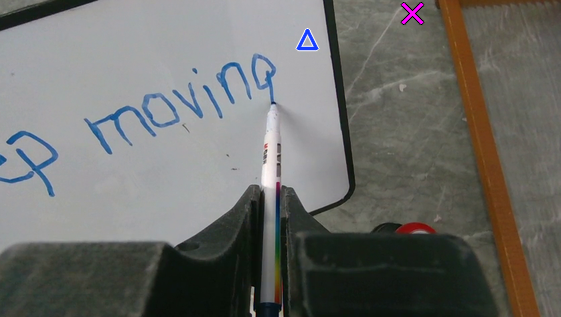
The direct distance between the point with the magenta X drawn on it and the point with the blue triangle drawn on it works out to 10.2 inches.
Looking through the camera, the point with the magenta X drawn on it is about 13.9 inches away.
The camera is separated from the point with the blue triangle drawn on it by 6.7 inches.
